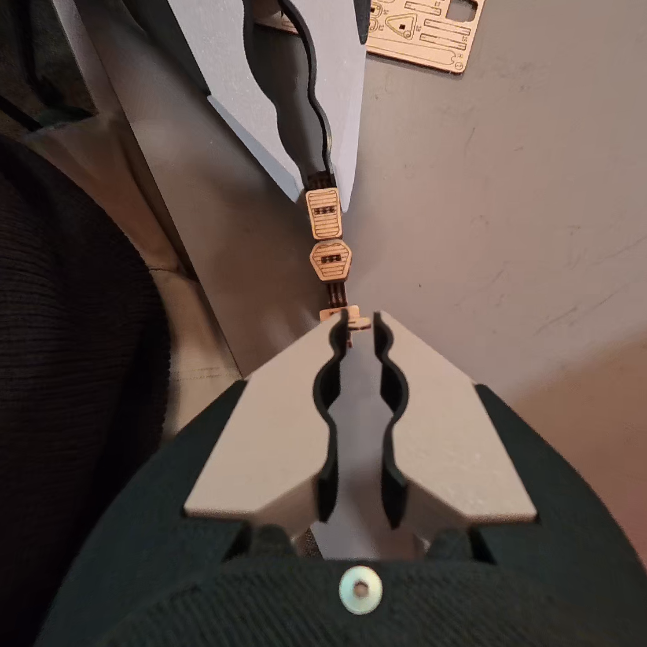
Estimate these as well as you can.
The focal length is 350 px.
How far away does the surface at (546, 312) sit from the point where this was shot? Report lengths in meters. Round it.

around 0.19 meters

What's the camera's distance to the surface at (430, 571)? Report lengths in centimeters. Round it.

around 5 centimeters

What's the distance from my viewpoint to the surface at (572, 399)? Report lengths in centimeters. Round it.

around 18 centimeters

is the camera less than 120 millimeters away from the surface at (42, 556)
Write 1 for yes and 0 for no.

0

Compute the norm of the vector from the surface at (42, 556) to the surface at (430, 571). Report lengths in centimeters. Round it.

around 25 centimeters

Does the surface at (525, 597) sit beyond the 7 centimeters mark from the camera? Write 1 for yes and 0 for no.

0

